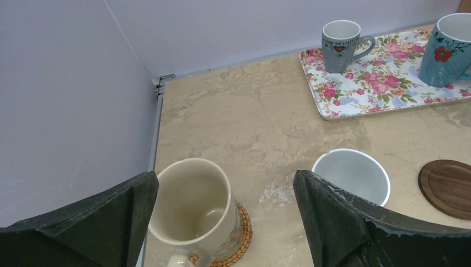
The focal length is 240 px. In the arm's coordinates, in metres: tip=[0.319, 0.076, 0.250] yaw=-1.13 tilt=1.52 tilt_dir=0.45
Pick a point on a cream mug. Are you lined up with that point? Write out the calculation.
Cream mug: at (196, 223)
Going straight down, the gripper lands at: (265, 261)
Offset right in the image ≈ -0.094 m
Offset up in the image ≈ 0.048 m
Image right, in the arm's axes = (cos(yaw), sin(yaw)) = (cos(-1.13), sin(-1.13)) = (0.427, -0.904)
Image up, in the arm's axes = (-sin(yaw), cos(yaw)) = (0.904, 0.427)
Move = offset right × image right + offset up × image up = -0.094 × (0.427, -0.904) + 0.048 × (0.904, 0.427) = (0.003, 0.105) m
New position = tip + move = (0.319, 0.076) + (0.003, 0.105) = (0.322, 0.181) m
Length of the move = √(0.003² + 0.105²) = 0.105 m
Lined up (within 0.02 m)? 0.105 ≥ 0.02, so no
